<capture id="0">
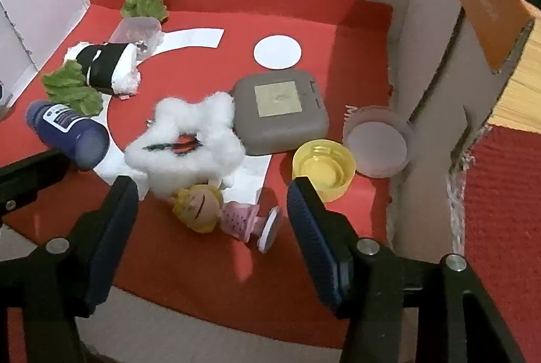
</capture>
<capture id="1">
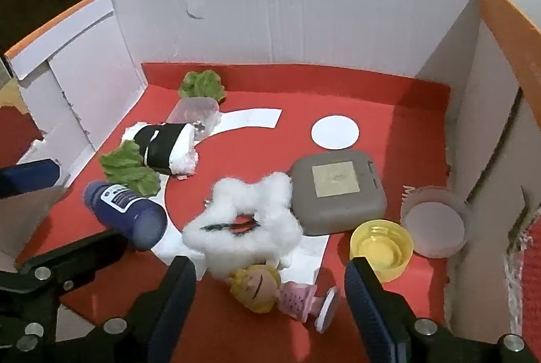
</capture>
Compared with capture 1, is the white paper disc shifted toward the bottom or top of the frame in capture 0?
Top.
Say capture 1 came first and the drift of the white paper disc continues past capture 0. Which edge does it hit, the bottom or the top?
The top.
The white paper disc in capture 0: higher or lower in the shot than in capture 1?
Higher.
